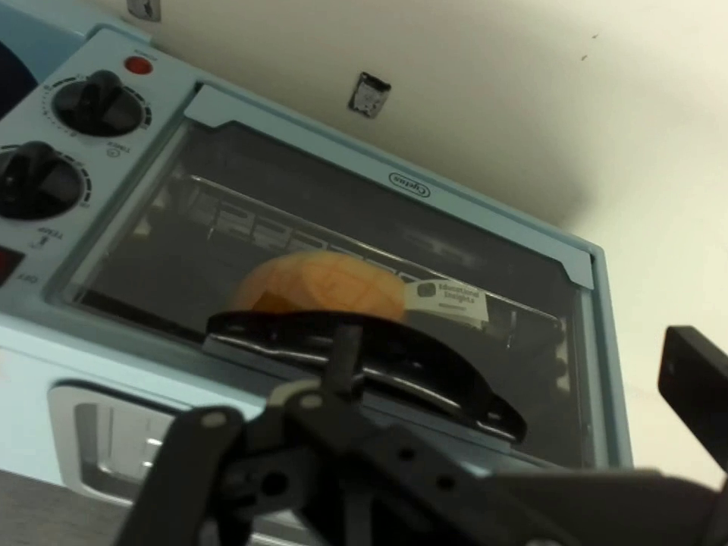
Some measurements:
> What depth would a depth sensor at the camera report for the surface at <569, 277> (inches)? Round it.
13 in.
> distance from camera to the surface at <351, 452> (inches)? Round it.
4 in.
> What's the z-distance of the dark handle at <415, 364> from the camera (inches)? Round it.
9 in.
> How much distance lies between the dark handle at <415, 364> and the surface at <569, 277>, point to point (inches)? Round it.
6 in.
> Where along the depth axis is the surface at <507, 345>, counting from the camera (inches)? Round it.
11 in.
